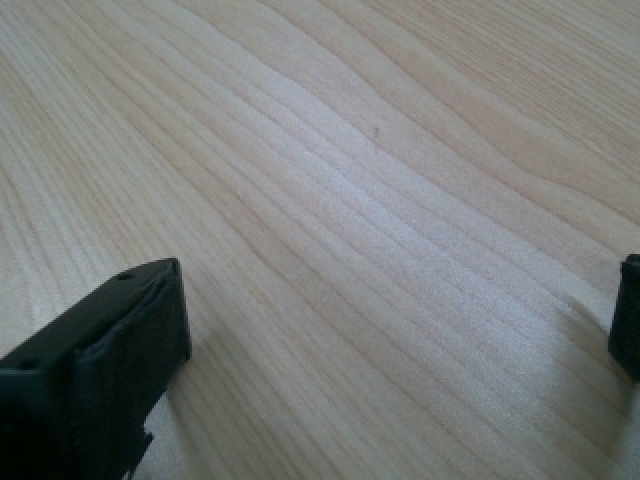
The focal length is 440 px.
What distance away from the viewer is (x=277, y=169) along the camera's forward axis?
0.123m

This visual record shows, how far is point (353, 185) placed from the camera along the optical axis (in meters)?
0.118

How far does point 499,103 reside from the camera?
0.422 feet

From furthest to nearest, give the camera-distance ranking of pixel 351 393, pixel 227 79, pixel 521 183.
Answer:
pixel 227 79 → pixel 521 183 → pixel 351 393

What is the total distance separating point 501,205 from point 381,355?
0.170 feet

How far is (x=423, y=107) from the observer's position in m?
0.130

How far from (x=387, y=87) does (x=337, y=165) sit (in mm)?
34

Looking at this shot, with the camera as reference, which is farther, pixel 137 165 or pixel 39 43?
pixel 39 43

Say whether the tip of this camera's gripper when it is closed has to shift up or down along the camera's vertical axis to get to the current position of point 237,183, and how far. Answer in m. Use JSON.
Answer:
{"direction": "up", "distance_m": 0.024}

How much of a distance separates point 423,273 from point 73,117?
112 mm

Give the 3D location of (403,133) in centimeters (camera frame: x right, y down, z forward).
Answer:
(2.5, -3.1, 12.6)

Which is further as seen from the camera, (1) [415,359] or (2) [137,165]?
(2) [137,165]

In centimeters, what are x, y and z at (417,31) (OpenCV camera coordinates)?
(3.3, -7.1, 14.5)

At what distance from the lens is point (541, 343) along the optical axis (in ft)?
0.315

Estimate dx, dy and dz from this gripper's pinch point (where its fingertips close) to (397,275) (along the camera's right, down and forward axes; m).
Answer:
(0.000, 0.000, -0.005)

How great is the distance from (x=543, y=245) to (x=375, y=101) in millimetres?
65

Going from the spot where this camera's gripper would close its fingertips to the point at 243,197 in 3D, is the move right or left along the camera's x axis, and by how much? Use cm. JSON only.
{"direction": "left", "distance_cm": 3.9}

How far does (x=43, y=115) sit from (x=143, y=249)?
0.059 metres

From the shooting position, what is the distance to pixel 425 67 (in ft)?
0.450

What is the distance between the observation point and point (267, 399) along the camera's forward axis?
0.095 metres

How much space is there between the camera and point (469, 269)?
0.105 meters

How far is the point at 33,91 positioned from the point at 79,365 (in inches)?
4.59

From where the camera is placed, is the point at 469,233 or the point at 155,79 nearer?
the point at 469,233

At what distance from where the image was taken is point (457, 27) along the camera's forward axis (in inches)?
5.71

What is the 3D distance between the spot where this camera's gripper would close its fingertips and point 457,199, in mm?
27

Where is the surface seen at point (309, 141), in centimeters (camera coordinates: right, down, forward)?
(-0.3, -2.9, 12.6)

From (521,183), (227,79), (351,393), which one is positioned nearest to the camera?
(351,393)
